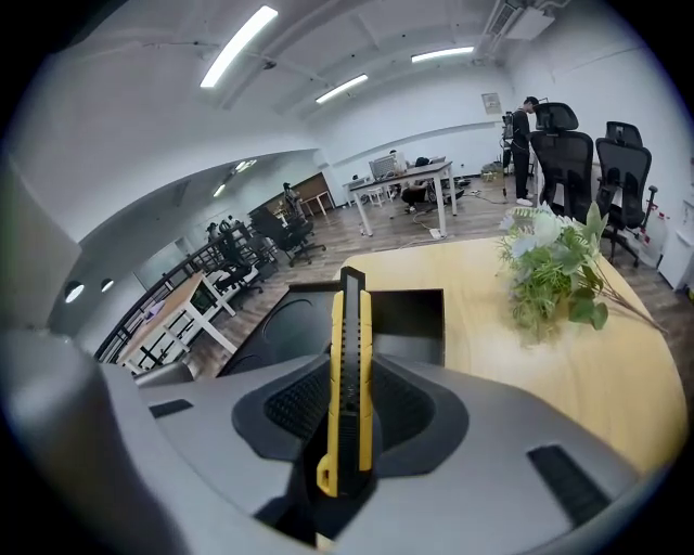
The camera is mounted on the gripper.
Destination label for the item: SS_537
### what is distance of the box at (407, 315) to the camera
18 centimeters.

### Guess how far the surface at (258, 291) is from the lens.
217 centimeters.

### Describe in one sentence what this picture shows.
A wide fisheye view from a gripper shows a utility knife held over a workspace in an office with desks, black chairs, greenery and a few people.

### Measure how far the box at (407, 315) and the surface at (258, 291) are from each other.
244 centimeters.

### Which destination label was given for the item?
The item's destination label is SS_537.

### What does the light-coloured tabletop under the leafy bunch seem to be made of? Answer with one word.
Wood

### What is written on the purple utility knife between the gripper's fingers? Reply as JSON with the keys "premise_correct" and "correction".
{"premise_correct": false, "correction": "The utility knife is yellow and black, not purple."}

